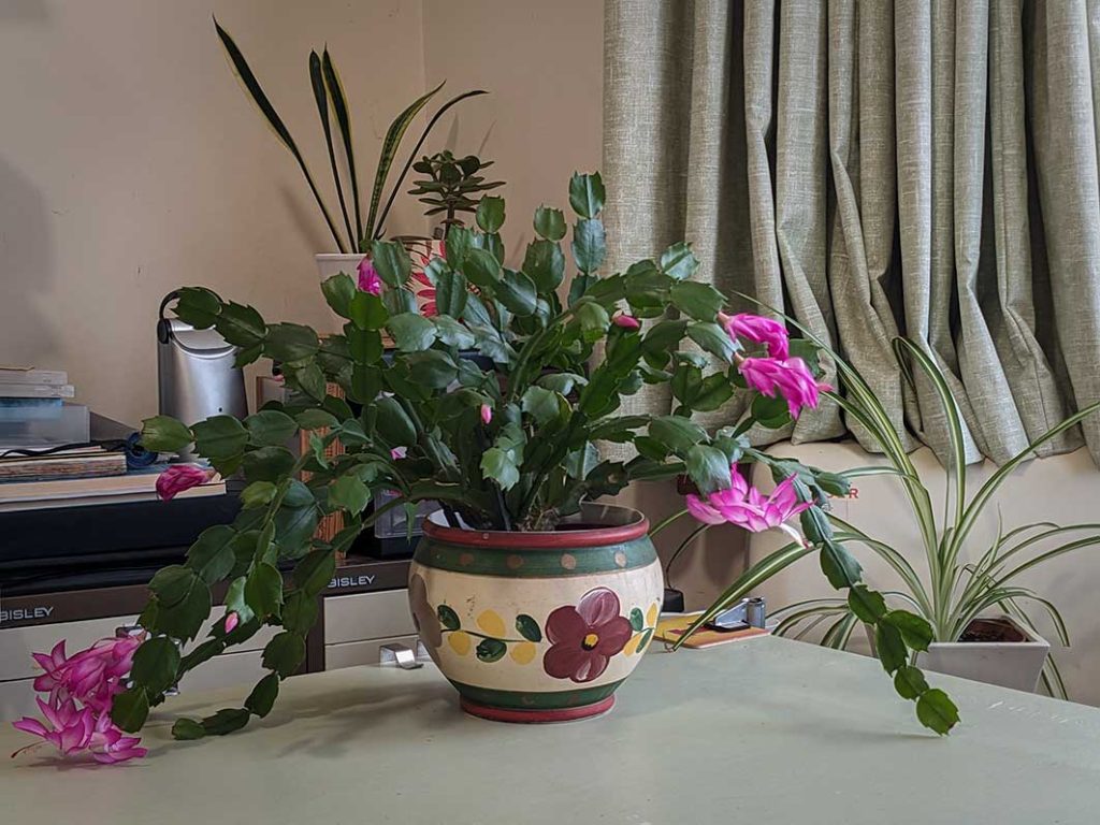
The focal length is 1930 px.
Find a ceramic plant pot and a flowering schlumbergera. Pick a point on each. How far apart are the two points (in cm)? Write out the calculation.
Ceramic plant pot: at (537, 612), depth ≈ 167.0 cm
Flowering schlumbergera: at (483, 431), depth ≈ 171.7 cm
Difference across the image ≈ 16.4 cm
Depth difference = 171.7 − 167.0 = 4.7 cm
Distance = √(difference across the image² + depth difference²) = √(16.4² + 4.7²) = 17.1 cm
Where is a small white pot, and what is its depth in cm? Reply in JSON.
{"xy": [992, 659], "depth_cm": 229.0}
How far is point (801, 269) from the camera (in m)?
2.721
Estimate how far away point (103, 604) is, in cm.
265.3
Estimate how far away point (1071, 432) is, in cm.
252.8
